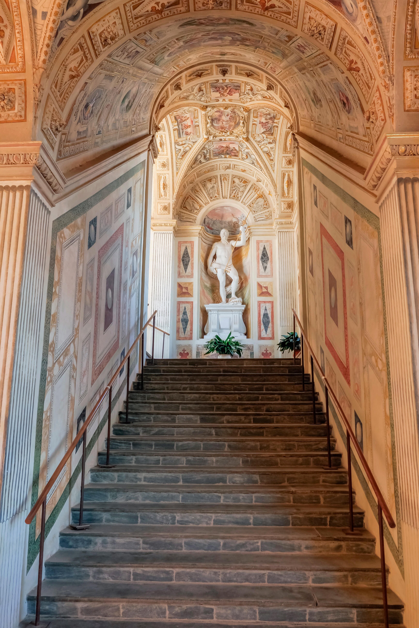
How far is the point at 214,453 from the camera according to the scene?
19.6 feet

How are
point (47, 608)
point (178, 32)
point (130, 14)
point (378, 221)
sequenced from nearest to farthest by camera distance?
point (47, 608), point (378, 221), point (130, 14), point (178, 32)

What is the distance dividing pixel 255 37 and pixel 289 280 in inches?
301

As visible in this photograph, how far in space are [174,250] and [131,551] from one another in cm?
1105

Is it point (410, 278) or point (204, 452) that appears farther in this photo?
point (204, 452)

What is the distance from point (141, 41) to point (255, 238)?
8.92 metres

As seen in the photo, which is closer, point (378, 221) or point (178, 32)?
point (378, 221)

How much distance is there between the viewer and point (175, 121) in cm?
1295

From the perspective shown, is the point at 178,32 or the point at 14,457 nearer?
the point at 14,457

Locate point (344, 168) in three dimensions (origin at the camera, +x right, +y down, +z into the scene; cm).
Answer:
(161, -174, 571)

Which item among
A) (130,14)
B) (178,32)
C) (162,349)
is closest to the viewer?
(130,14)

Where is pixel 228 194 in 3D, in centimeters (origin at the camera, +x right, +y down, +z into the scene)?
(60, -384, 1532)

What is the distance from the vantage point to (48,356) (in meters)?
4.77

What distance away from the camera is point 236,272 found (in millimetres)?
15023

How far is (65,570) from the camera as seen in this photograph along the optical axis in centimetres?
430

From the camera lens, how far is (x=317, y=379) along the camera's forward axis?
7.50 metres

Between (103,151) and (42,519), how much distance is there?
488cm

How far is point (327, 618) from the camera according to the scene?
150 inches

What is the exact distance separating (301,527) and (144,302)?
5.74 meters

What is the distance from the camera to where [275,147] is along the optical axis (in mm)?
13742

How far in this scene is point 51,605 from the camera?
396 cm

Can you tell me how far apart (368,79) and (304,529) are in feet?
15.2

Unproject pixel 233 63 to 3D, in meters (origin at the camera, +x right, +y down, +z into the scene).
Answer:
(0.48, -4.93, 9.41)
